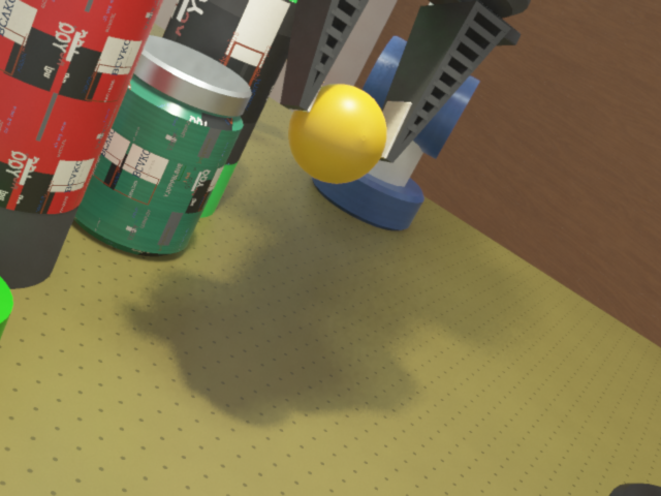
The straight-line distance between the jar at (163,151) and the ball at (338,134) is one hundred forty-two millimetres.
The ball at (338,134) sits three hundred twenty-four millimetres from the camera.
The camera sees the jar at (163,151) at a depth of four hundred thirty-five millimetres.
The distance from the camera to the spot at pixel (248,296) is four hundred eighty-seven millimetres.
